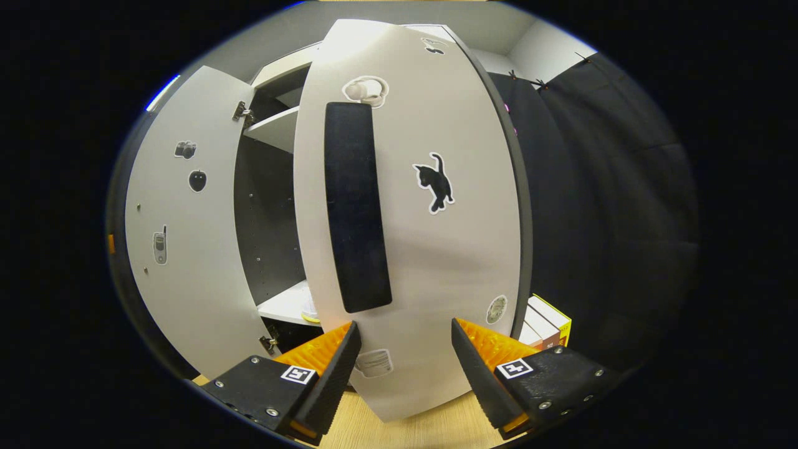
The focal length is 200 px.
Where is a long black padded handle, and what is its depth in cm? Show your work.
Position in the image: (355, 206)
Edges: (327, 209), (380, 203)
Size in the image = sqrt((380 - 327)^2 + (209 - 203)^2) = 53 px
Physical size ≈ 3.5 cm
Depth = focal length * physical size / size in the image = 200 * 3.5 / 53 = 13.2 cm
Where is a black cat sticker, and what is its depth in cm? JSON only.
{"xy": [434, 182], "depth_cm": 15.8}
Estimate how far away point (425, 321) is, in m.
0.161
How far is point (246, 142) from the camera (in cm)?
30.7
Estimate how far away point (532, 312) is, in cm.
33.4
